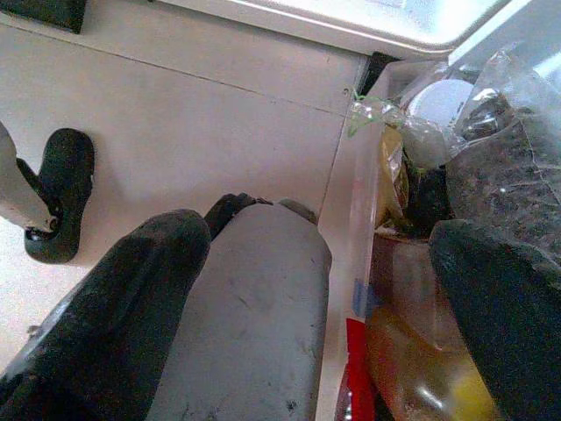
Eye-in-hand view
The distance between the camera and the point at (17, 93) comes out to 52.8cm.
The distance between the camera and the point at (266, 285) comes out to 13.5cm.
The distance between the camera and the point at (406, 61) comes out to 48.2cm.
